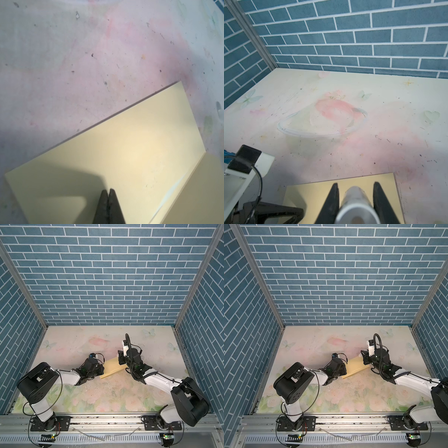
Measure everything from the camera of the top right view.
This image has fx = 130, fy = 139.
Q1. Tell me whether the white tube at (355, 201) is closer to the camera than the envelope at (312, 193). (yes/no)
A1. yes

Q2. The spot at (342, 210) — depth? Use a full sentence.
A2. From the lens, the spot at (342, 210) is about 6.7 cm away.

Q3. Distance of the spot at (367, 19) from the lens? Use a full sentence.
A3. The spot at (367, 19) lies at roughly 38.1 cm from the camera.

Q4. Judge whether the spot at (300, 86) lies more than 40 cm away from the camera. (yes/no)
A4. yes

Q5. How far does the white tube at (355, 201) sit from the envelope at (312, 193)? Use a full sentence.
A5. Measured in 3D, the distance from the envelope at (312, 193) to the white tube at (355, 201) is 21.9 cm.

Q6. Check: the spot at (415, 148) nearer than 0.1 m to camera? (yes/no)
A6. no

